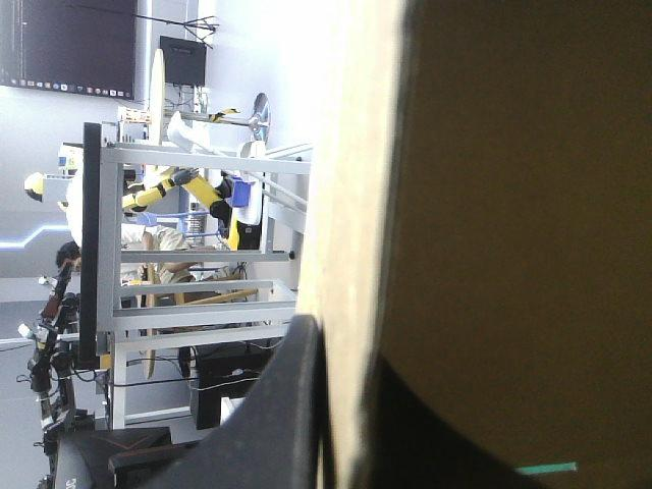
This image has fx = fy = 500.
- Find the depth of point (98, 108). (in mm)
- 4206 mm
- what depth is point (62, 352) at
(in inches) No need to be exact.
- 85 in
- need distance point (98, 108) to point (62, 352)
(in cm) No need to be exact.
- 263 cm
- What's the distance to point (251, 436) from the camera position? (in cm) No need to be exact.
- 7 cm
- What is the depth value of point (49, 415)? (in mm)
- 2182 mm
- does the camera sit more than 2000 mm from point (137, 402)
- yes
